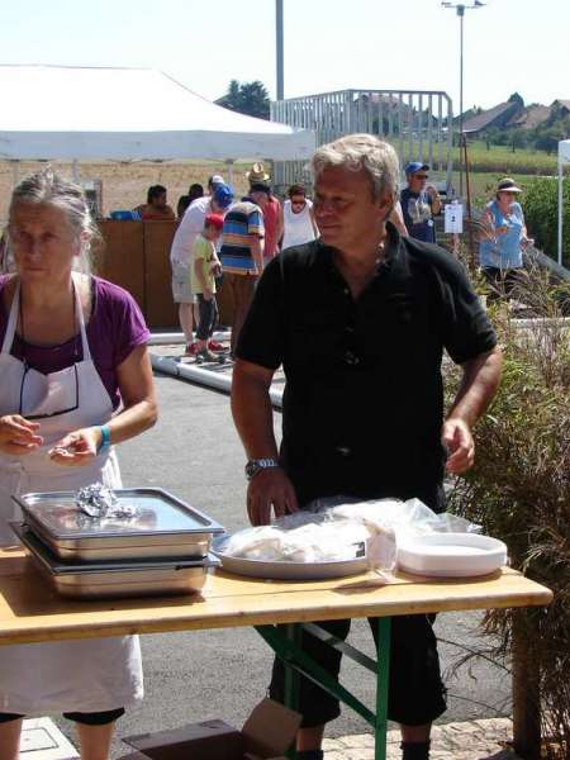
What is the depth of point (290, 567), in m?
2.635
